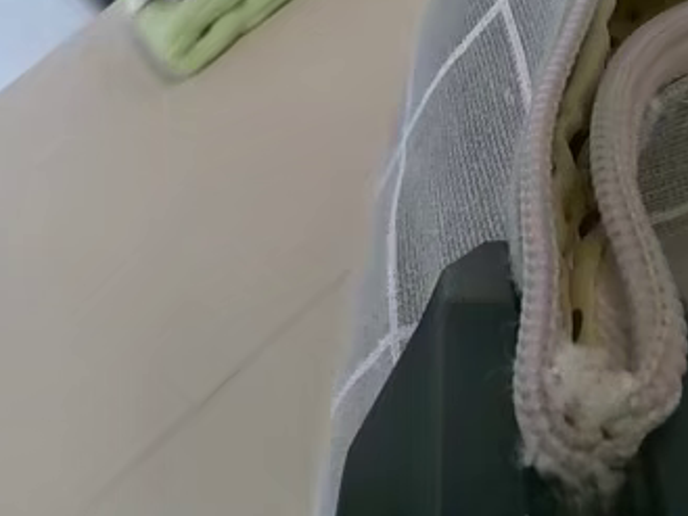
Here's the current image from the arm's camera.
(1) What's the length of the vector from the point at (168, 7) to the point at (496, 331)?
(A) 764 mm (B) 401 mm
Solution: B
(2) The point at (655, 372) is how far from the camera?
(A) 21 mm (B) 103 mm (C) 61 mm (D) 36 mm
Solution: C
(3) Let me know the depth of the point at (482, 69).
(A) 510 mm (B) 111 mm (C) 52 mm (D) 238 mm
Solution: B
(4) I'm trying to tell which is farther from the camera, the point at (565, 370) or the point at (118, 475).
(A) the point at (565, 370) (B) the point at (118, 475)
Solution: B
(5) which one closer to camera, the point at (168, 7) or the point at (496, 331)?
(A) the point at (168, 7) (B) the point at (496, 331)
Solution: B
